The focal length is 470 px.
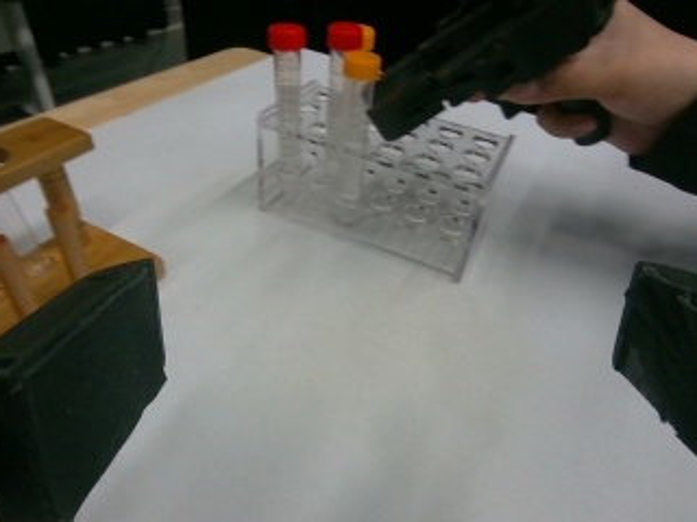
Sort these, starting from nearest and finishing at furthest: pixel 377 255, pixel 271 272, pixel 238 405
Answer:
pixel 238 405, pixel 271 272, pixel 377 255

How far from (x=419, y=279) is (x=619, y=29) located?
0.17m

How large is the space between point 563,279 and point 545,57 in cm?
15.3

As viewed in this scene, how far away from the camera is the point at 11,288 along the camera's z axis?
206 millimetres

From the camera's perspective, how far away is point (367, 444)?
0.720 ft

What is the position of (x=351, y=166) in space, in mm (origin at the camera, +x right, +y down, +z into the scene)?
(2, -60, 298)

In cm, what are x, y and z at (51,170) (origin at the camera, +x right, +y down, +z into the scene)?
(-15.5, -4.7, 24.4)

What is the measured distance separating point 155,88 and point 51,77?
179.2cm

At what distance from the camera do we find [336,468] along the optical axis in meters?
0.21

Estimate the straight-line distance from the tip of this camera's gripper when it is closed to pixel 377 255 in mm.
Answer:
209

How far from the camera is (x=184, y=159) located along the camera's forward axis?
39.3 cm

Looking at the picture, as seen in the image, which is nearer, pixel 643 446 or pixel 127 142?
pixel 643 446

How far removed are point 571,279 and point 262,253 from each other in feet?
0.69

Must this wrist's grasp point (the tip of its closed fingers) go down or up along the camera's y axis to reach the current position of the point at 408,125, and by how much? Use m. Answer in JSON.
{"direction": "up", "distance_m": 0.085}

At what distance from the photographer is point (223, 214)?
0.34 m

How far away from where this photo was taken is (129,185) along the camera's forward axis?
0.36 meters

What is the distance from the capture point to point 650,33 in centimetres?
24.7

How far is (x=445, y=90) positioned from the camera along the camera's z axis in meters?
0.25

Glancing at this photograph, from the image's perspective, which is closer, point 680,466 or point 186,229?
point 680,466

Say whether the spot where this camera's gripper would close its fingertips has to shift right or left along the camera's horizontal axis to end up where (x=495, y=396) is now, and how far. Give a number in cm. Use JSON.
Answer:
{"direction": "right", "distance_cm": 6.8}

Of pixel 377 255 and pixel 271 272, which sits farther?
pixel 377 255

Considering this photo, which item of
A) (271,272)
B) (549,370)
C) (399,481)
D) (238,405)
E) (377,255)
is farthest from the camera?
(377,255)

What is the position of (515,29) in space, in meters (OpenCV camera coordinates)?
(0.079, -0.110, 0.224)

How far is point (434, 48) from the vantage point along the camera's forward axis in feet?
0.92

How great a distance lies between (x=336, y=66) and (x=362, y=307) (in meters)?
0.15

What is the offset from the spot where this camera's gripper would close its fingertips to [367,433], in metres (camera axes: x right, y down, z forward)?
(0.000, 0.074, 0.110)

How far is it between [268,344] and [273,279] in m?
0.05
